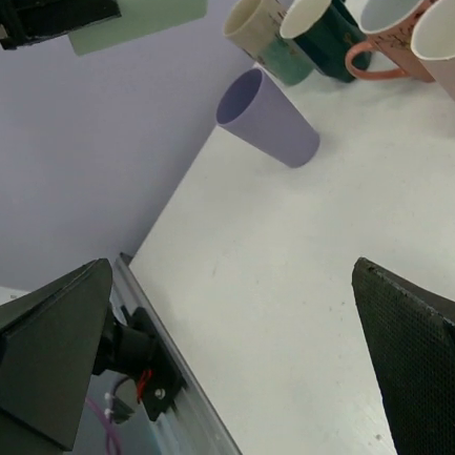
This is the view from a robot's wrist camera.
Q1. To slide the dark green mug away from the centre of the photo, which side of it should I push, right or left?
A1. left

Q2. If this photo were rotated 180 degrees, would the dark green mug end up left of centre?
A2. yes

